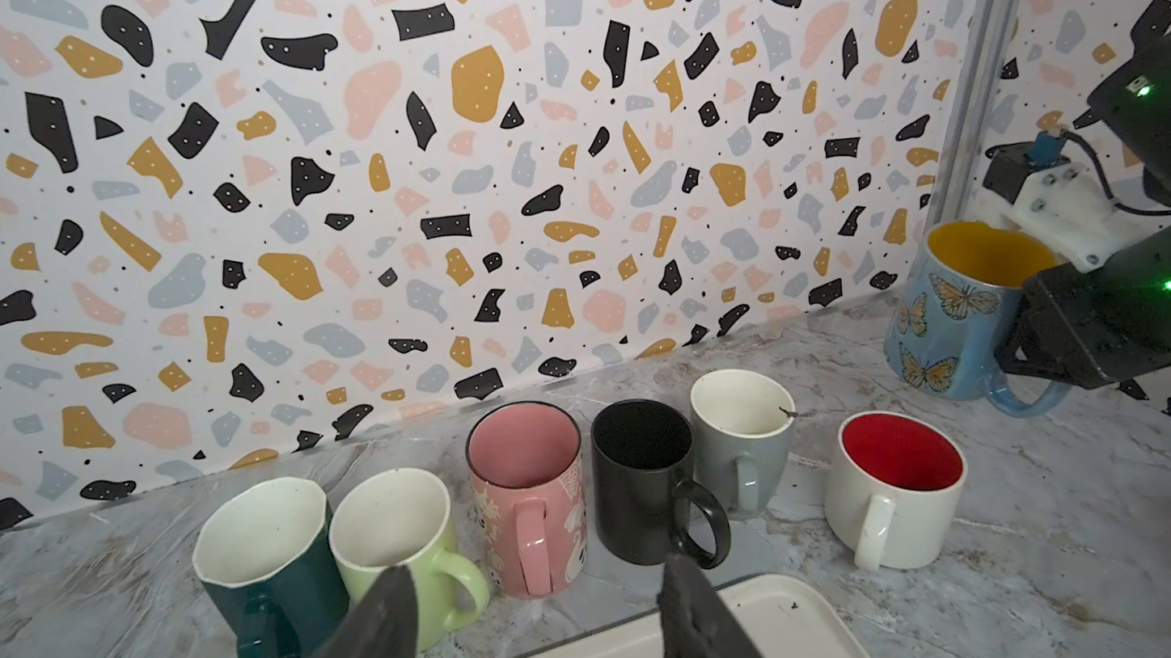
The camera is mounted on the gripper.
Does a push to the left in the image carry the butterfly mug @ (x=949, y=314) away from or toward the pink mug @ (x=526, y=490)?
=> toward
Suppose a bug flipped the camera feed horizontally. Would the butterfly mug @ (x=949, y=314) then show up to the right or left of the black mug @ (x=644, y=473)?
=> left
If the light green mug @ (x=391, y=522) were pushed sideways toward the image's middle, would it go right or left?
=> right
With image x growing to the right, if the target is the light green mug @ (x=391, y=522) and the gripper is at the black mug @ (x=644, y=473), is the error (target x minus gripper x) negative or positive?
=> negative
